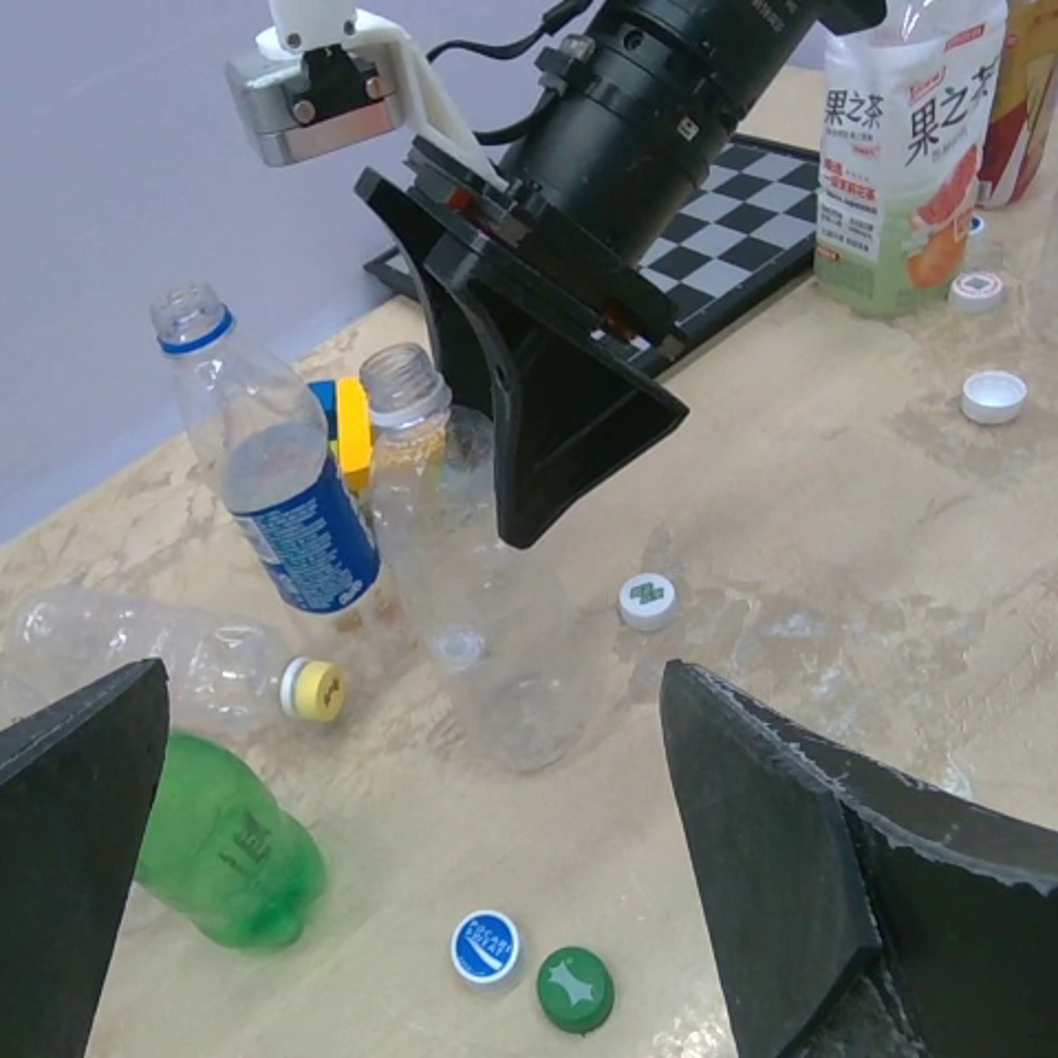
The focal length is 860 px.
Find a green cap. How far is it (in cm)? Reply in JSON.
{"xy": [574, 981], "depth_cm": 33.5}
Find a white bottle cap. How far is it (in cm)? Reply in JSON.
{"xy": [977, 292], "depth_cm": 54.5}
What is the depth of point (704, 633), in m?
0.441
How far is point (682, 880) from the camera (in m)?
0.363
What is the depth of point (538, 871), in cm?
38.1
